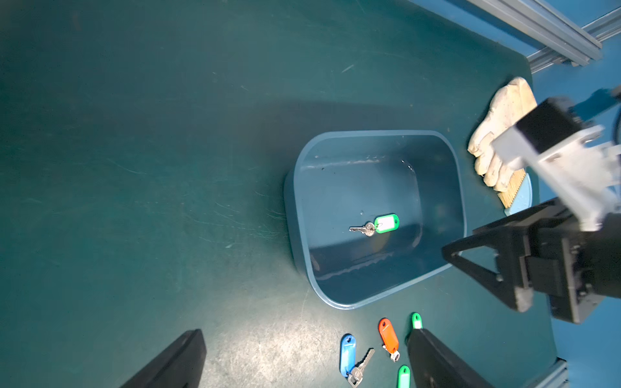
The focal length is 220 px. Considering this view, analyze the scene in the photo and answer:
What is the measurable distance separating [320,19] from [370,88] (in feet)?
0.35

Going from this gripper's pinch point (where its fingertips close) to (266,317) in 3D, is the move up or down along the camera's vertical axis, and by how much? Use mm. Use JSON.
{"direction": "down", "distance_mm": 68}

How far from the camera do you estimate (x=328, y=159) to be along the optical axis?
0.896ft

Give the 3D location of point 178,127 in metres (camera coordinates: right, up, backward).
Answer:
(-0.127, 0.070, -0.213)

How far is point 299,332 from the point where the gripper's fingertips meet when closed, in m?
0.19

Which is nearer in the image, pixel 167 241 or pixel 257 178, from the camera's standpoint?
pixel 167 241

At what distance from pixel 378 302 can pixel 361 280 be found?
7.1 cm

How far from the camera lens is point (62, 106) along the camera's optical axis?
0.18m

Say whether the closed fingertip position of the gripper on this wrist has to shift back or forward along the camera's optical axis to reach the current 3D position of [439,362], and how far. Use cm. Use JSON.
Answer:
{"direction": "back", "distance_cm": 2.8}

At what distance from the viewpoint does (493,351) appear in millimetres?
423

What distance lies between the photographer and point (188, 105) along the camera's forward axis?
21.8cm

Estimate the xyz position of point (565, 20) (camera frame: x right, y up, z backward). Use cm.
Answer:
(47.9, 32.2, -40.4)

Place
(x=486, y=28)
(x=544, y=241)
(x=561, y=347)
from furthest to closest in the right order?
(x=561, y=347), (x=486, y=28), (x=544, y=241)

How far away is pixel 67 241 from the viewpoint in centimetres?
17.7

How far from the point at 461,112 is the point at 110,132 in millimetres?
520

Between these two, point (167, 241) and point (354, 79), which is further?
point (354, 79)

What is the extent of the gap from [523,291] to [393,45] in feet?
1.13

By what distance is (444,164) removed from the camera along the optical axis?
0.30 m

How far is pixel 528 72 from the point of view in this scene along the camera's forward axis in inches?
20.54

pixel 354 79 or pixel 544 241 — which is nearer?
pixel 544 241

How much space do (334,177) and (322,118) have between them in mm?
74

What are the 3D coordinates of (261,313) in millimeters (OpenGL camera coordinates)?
(-51, -113, -240)

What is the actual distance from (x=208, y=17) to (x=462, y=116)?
0.43m

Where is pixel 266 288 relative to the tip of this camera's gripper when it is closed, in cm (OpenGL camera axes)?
(-4.6, -3.8, -14.7)

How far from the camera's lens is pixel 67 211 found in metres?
0.18

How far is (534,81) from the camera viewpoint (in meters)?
0.55

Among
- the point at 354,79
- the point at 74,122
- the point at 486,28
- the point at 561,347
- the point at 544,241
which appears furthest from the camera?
the point at 561,347
